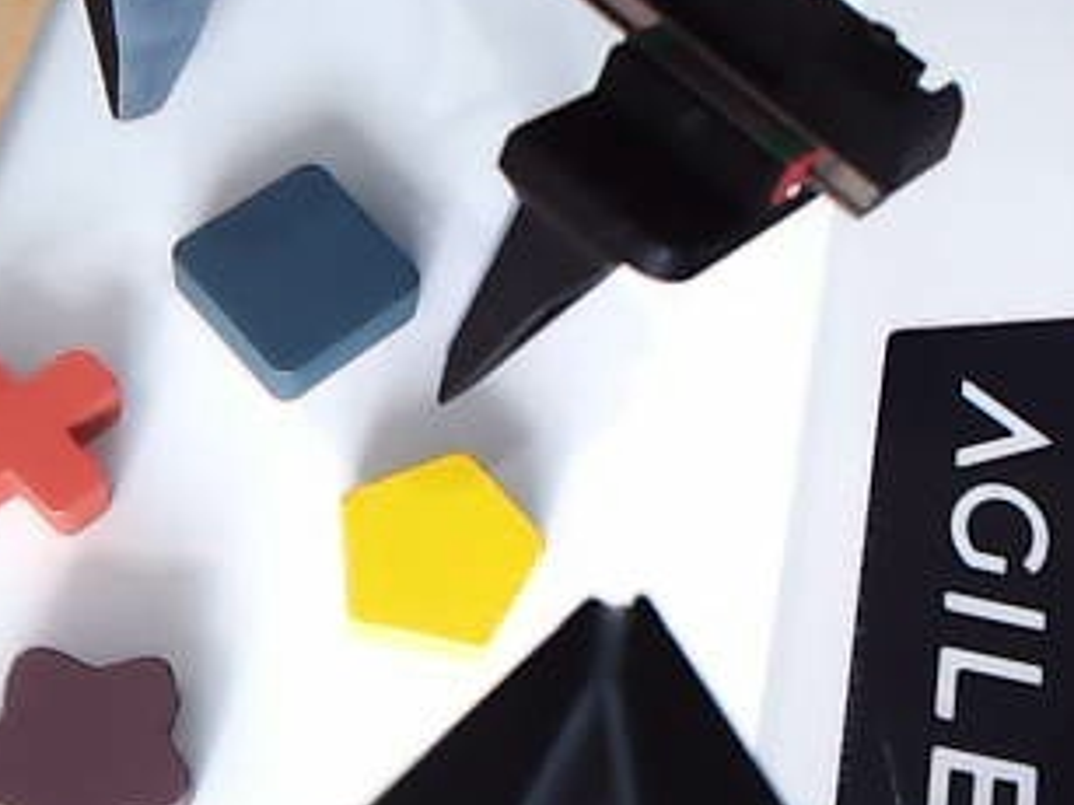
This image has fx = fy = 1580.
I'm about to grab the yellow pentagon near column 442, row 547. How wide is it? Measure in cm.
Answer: 4.3 cm
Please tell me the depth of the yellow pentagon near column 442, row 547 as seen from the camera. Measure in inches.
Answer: 14.3 in
